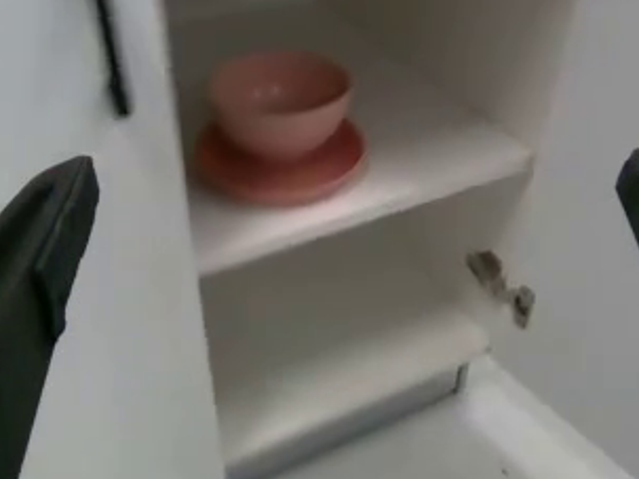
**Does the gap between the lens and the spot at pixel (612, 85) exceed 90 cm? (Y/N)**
N

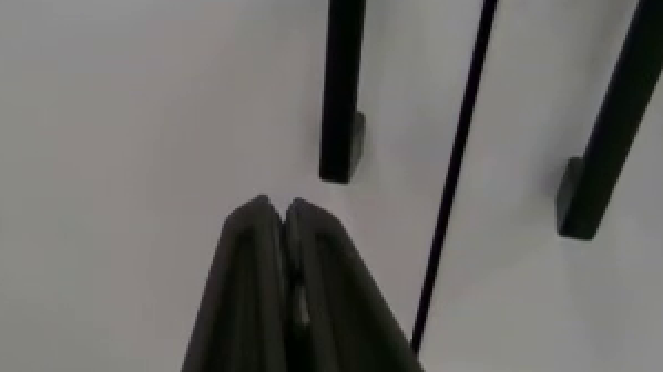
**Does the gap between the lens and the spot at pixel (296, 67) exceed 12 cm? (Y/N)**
Y

